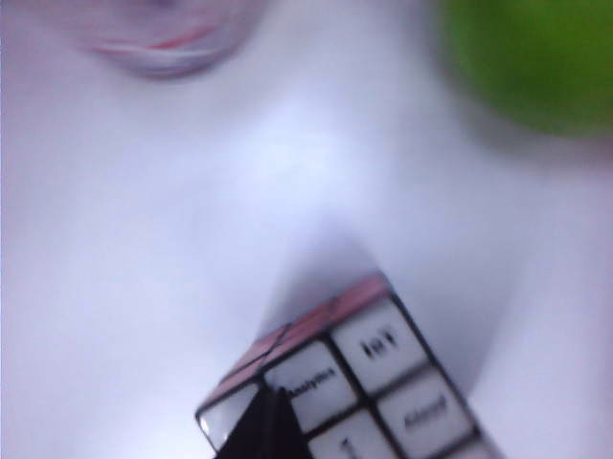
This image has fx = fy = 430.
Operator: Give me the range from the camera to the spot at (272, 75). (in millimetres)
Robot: 157 millimetres
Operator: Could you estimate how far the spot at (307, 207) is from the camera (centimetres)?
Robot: 15.7 centimetres
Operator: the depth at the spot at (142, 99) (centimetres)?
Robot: 16.2 centimetres
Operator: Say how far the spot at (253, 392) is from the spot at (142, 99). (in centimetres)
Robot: 11.4 centimetres
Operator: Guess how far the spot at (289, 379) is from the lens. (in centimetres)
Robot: 10.9 centimetres
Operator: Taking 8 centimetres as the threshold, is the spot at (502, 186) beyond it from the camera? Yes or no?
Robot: yes
